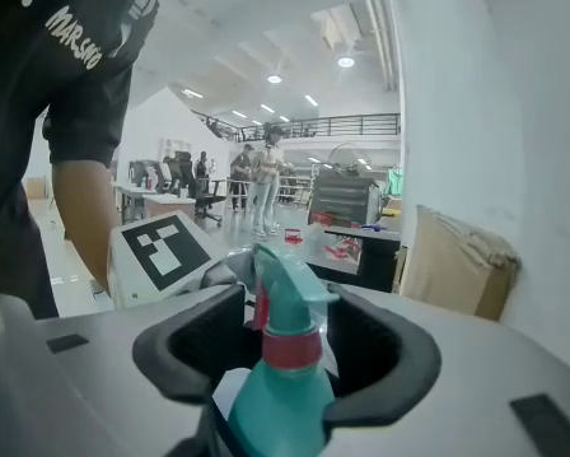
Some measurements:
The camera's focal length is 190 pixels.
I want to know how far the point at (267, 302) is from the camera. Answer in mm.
97
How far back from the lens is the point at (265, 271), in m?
0.098
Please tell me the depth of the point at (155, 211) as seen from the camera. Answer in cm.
199.4
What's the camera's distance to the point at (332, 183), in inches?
60.9
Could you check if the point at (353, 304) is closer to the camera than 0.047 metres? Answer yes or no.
No
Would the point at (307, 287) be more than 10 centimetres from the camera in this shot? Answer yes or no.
No
